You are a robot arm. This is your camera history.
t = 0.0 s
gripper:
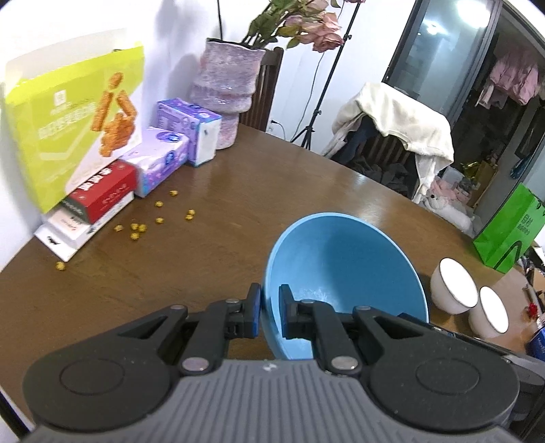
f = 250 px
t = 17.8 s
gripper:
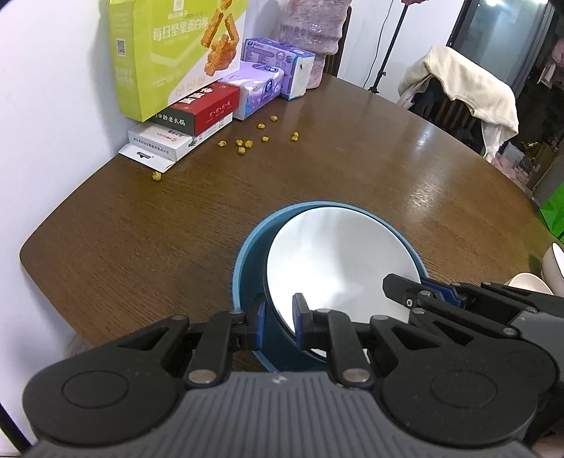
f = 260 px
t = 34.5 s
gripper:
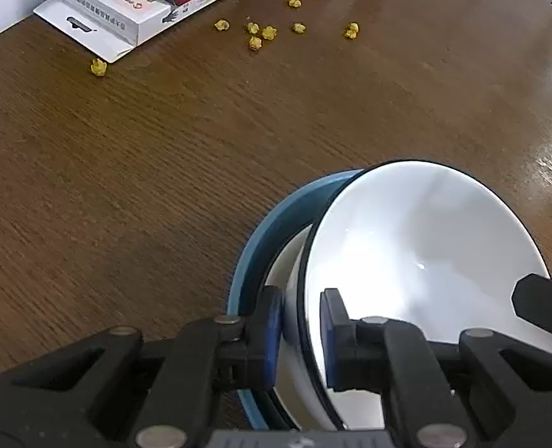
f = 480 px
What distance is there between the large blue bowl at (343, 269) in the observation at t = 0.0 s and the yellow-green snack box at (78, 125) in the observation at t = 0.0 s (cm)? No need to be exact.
34
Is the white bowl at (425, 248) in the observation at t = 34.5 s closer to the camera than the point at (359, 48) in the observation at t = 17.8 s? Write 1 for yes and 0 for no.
1
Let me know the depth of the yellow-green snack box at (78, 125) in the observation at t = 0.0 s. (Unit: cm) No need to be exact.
23
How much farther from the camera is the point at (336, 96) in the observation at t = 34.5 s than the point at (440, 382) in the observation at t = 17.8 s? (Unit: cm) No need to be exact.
29
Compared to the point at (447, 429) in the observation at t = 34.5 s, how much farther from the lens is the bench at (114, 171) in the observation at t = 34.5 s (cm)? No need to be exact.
20
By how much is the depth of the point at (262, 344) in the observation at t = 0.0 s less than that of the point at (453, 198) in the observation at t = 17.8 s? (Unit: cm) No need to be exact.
12
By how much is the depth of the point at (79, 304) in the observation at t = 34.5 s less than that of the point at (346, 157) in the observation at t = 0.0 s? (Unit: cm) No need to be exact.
108
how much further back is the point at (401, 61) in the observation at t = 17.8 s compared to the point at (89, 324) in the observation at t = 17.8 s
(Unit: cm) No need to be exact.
112
